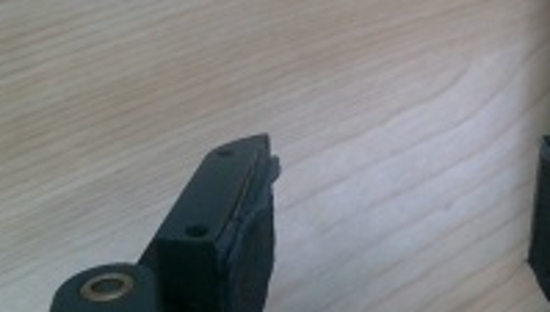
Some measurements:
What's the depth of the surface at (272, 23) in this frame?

around 0.163m

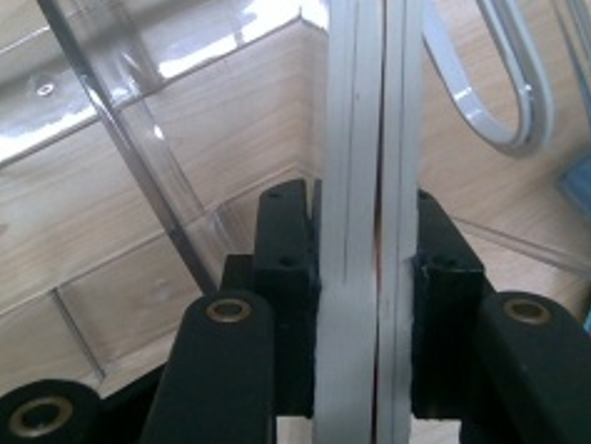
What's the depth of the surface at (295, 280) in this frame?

around 0.080m

